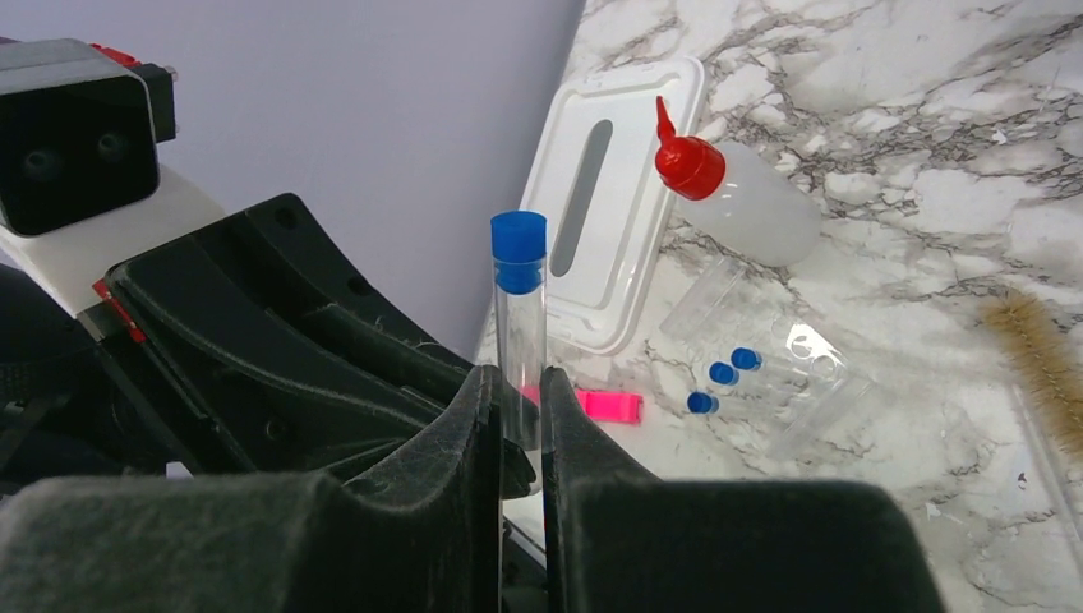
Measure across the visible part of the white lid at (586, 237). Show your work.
Actual span ≈ 28.9 cm
Endpoints: (557, 337), (637, 65)
Apparent span = √((637 − 557)² + (337 − 65)²) = 284 px
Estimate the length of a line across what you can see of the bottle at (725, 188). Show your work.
Actual span ≈ 5.6 cm
Endpoints: (698, 228), (751, 150)
Apparent span = √((751 − 698)² + (228 − 150)²) = 94 px
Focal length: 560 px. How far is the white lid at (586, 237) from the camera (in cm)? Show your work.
Distance = focal length × actual span ÷ apparent span = 560 × 28.9 ÷ 284 = 57.0 cm
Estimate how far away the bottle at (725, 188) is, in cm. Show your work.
Distance = focal length × actual span ÷ apparent span = 560 × 5.6 ÷ 94 = 33.4 cm
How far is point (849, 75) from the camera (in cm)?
40.4
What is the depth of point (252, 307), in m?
0.159
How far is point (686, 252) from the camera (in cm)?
48.1
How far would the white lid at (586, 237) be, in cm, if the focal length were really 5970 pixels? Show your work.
Distance = focal length × actual span ÷ apparent span = 5970 × 28.9 ÷ 284 = 607.5 cm
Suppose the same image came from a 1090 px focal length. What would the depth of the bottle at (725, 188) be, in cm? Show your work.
Distance = focal length × actual span ÷ apparent span = 1090 × 5.6 ÷ 94 = 64.9 cm
